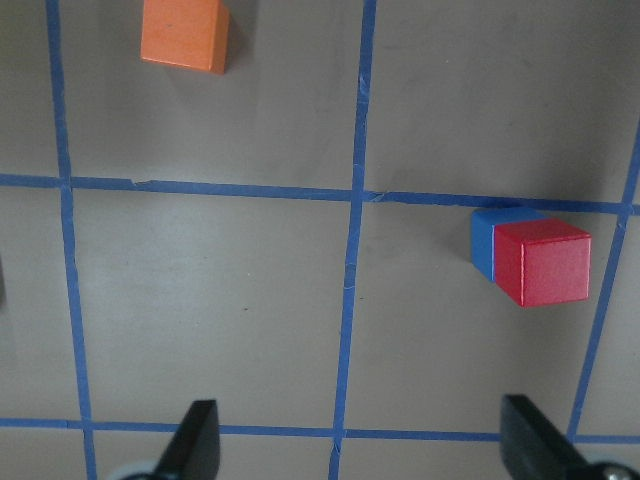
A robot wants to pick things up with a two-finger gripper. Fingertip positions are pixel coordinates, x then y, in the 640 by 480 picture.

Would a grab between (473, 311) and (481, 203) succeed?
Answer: No

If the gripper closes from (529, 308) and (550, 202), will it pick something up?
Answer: Yes

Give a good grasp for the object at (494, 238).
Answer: [[533, 309], [534, 203]]

